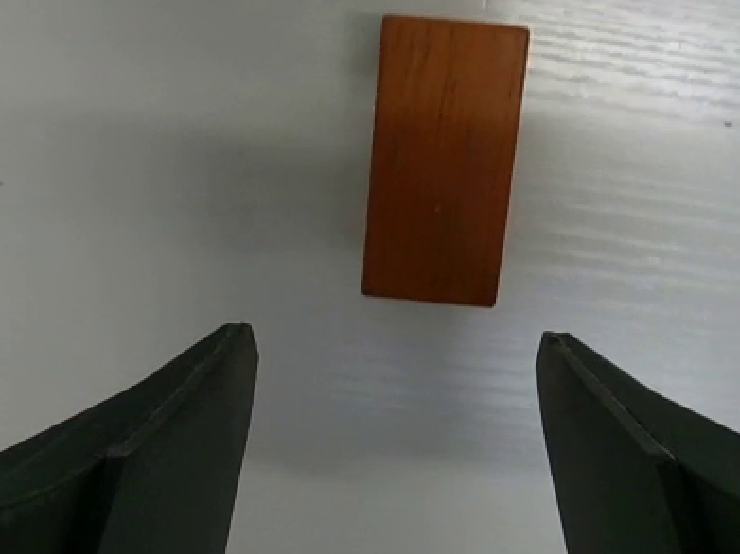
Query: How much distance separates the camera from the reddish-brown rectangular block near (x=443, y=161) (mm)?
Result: Around 149 millimeters.
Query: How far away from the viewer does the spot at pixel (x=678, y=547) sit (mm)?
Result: 73 millimeters from the camera.
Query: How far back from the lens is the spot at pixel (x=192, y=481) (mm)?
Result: Roughly 108 millimeters from the viewpoint.
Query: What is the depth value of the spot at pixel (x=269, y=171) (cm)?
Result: Somewhere near 18.5 centimeters.
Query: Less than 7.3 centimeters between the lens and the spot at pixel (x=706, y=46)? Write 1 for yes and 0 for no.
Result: 0
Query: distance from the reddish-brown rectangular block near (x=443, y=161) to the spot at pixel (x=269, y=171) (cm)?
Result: 5.3 centimeters or so.
